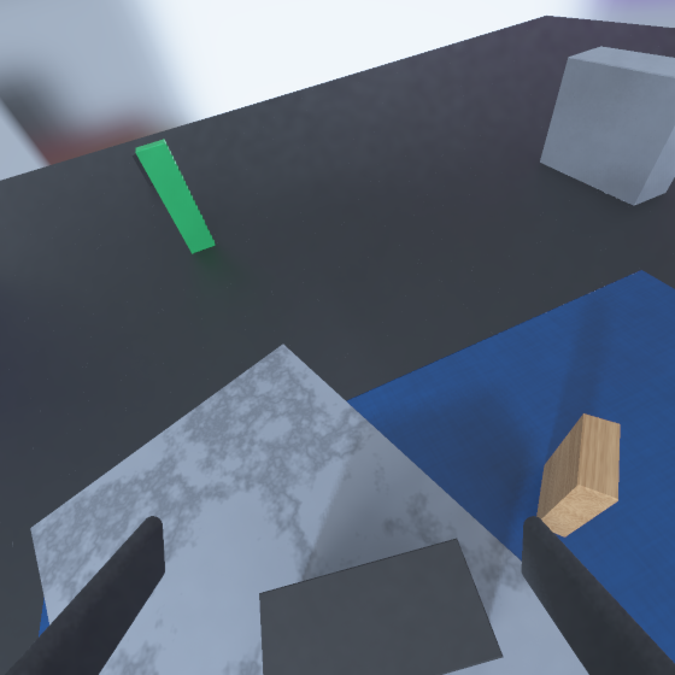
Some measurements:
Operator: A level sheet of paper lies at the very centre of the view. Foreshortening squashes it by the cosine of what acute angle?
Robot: approx. 42 deg
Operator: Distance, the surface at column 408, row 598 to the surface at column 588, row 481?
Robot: approx. 0.129 m
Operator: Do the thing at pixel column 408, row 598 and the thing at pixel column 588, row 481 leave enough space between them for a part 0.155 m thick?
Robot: no
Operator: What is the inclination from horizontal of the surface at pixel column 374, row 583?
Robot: approx. 0 deg
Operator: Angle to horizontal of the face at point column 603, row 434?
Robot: approx. 0 deg
